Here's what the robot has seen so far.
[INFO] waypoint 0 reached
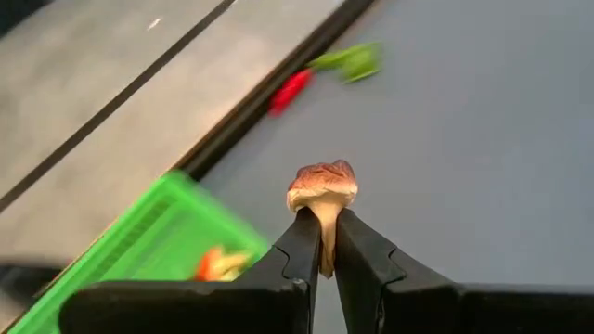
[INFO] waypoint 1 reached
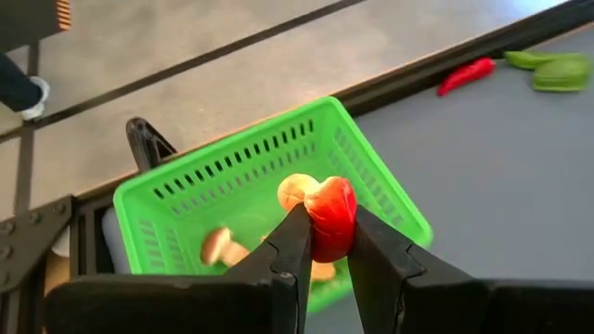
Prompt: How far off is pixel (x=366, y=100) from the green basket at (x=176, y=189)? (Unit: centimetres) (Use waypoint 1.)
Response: 16.7

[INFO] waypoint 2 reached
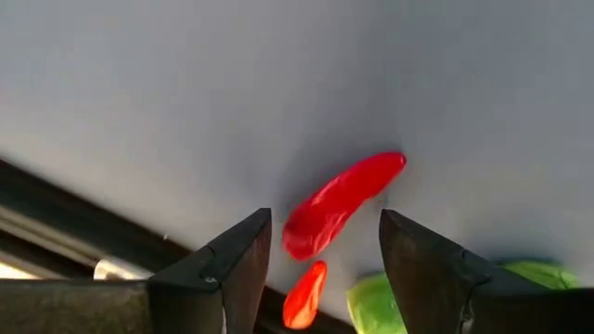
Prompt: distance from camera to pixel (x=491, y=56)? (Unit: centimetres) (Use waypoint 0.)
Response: 28.6

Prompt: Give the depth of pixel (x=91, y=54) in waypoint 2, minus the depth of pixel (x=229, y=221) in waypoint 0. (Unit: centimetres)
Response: -10.4

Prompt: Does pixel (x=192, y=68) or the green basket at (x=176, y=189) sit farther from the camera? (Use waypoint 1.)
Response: pixel (x=192, y=68)

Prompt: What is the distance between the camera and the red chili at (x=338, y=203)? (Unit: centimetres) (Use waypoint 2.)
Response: 10.7

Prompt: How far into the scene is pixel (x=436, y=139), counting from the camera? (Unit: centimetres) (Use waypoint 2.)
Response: 9.4

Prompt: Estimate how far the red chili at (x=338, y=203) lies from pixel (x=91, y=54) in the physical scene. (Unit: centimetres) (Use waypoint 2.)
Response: 9.7

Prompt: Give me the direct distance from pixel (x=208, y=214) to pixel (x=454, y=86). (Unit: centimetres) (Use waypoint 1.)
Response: 23.3

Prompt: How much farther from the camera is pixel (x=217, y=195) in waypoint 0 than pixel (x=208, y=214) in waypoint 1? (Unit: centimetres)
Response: 4.7

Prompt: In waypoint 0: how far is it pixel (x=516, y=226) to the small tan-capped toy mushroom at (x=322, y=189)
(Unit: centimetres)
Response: 20.5

